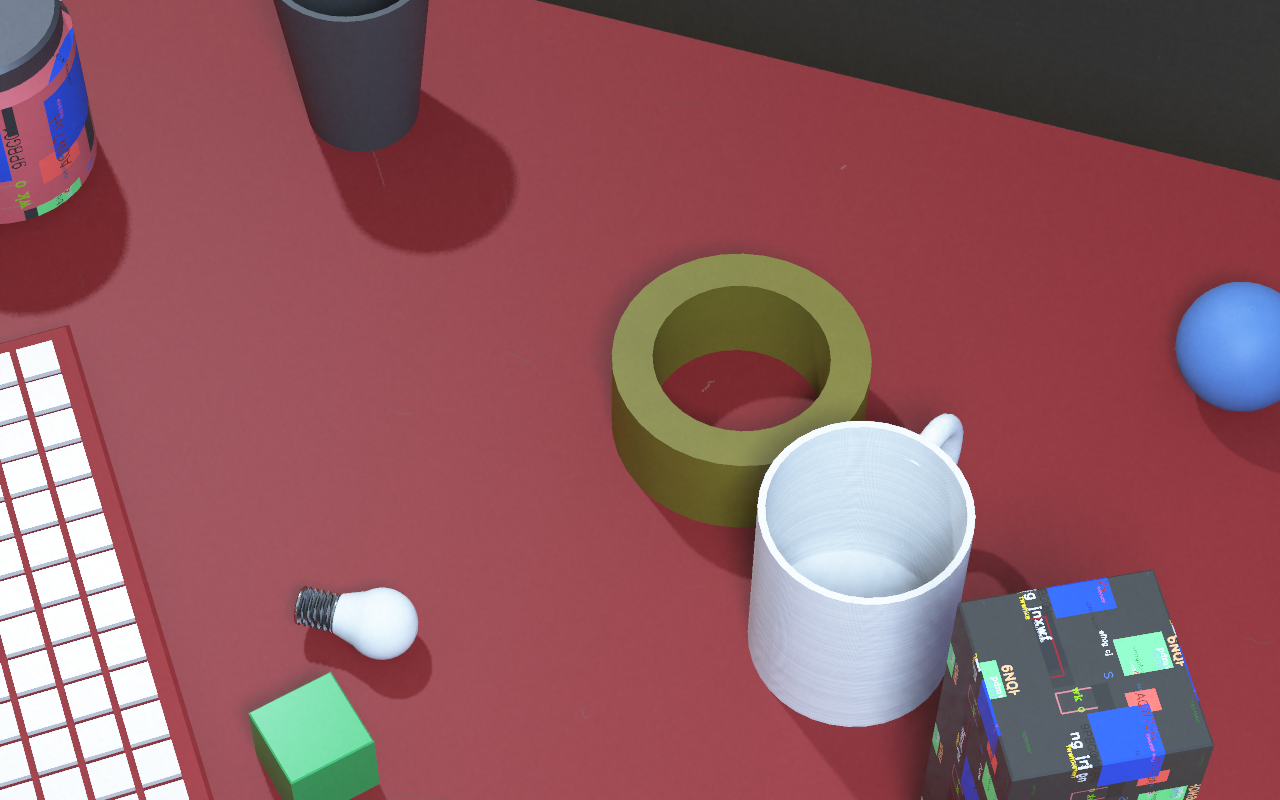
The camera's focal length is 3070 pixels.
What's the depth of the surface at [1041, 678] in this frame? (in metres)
Around 1.04 meters
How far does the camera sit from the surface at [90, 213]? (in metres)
Around 1.41 meters
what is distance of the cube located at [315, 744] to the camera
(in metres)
Around 1.21 meters
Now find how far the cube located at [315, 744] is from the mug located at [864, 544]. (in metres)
Around 0.25 meters
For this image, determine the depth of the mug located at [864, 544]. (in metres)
Around 1.30 meters
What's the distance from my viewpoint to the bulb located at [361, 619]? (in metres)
Around 1.26 meters
